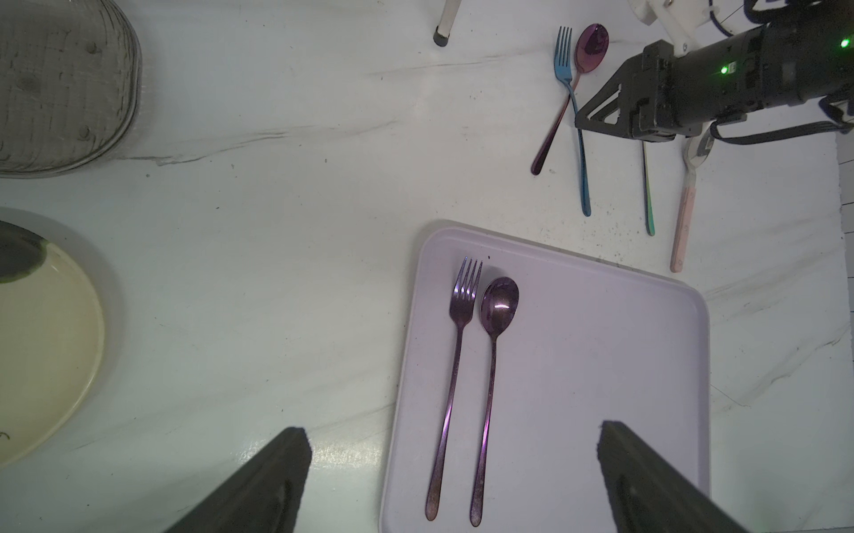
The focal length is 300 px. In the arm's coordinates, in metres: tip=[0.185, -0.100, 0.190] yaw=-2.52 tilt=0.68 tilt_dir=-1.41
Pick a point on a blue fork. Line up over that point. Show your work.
Blue fork: pixel (565, 36)
Spot straight below the gripper: (366, 354)
Error right in the image ~ 0.232 m
Error up in the image ~ 0.349 m
Image right, in the arm's axes = (cos(yaw), sin(yaw)) = (cos(-2.52), sin(-2.52)) = (-0.813, -0.582)
Image up, in the arm's axes = (-sin(yaw), cos(yaw)) = (0.582, -0.813)
Move = error right * image right + error up * image up = 0.232 * (-0.813, -0.582) + 0.349 * (0.582, -0.813) = (0.015, -0.419) m
Goal = tip + move = (0.185, -0.100) + (0.015, -0.419) = (0.200, -0.519) m
Length of the move = sqrt(0.015**2 + (-0.419)**2) = 0.419 m
Already lined up (within 0.02 m)? 0.419 >= 0.02, so no
